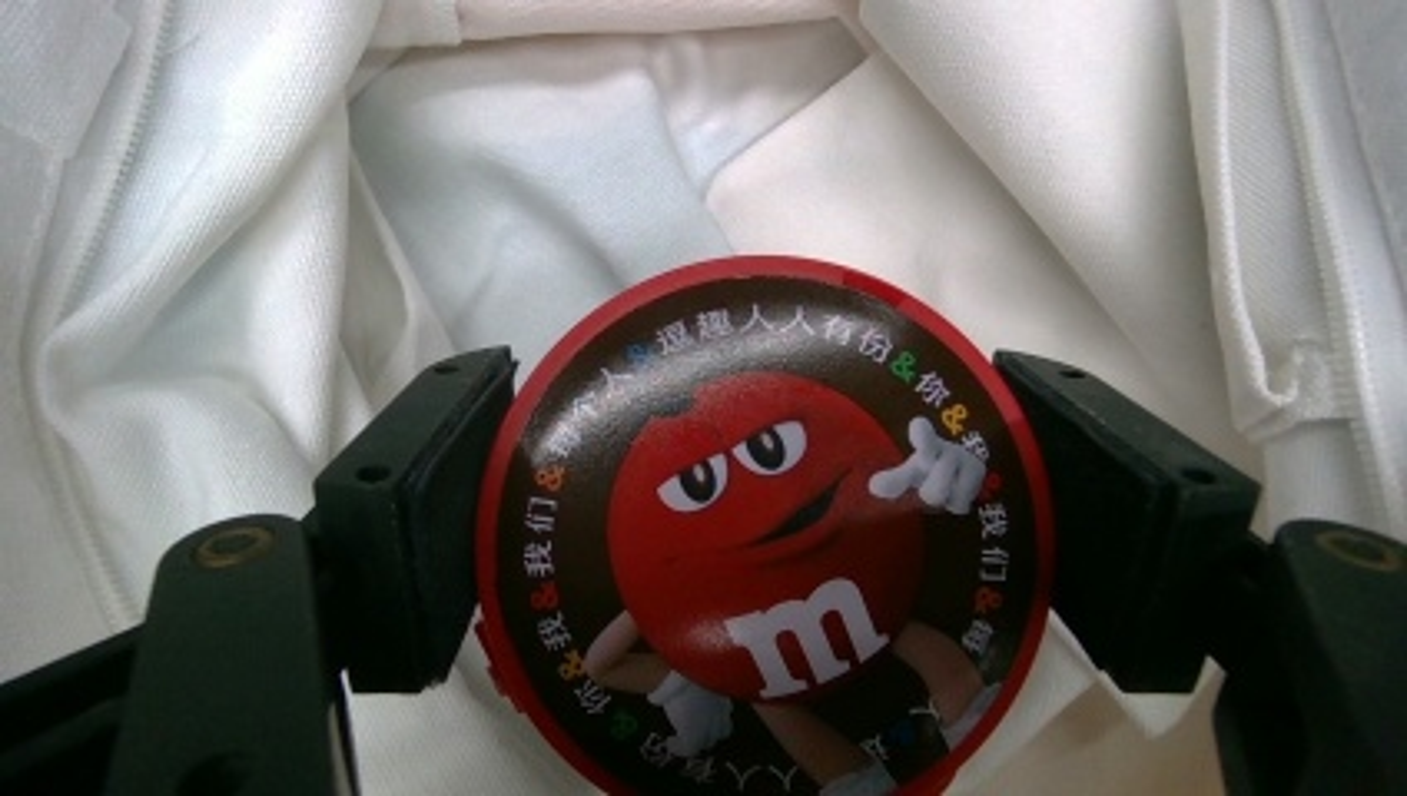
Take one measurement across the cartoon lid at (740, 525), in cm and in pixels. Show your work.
Actual size: about 5.7 cm
Edge pixels: (479, 525), (1046, 525)
Apparent size = 1046 - 479 = 567 px
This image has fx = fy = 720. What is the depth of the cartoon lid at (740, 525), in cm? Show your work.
Depth = focal length * actual size / apparent size = 720 * 5.7 / 567 = 7.2 cm
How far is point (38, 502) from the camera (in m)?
0.11
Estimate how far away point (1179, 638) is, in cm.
7.1
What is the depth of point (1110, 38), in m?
0.14
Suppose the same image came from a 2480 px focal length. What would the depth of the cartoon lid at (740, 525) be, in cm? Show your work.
Depth = focal length * actual size / apparent size = 2480 * 5.7 / 567 = 24.9 cm
